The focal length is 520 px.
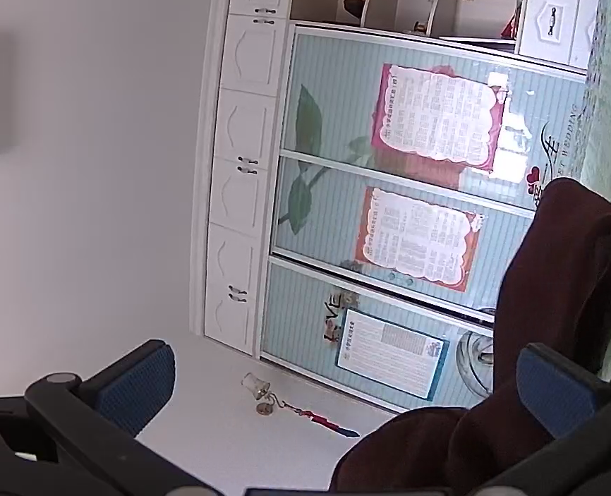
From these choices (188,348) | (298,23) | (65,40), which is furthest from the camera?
(188,348)

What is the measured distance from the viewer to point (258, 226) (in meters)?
3.135

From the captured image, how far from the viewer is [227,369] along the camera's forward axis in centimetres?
328.2

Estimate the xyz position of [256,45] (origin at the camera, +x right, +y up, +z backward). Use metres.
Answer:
(-0.288, 1.129, -2.805)

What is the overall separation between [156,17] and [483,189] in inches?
74.79

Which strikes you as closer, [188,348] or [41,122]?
[41,122]

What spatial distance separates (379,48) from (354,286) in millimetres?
1313

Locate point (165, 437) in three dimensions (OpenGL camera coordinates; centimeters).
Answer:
(-77.0, -102.7, -267.5)

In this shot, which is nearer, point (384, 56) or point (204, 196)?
point (384, 56)

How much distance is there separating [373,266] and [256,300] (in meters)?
0.823

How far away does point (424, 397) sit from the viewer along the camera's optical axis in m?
2.981

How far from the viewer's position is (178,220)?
3.170 metres

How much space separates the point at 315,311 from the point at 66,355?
1.474 meters

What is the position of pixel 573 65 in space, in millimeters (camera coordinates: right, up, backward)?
(1214, 827, -2076)

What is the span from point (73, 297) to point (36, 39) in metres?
1.303

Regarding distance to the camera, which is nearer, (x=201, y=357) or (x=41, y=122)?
(x=41, y=122)

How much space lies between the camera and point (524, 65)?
2.199 meters

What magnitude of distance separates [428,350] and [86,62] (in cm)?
234.2

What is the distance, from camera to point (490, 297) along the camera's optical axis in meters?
2.645

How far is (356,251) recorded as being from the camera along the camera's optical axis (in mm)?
2931

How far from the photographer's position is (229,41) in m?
2.870

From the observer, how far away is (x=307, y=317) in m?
3.198

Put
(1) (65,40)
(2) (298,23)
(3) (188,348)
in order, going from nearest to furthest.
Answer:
(1) (65,40) < (2) (298,23) < (3) (188,348)
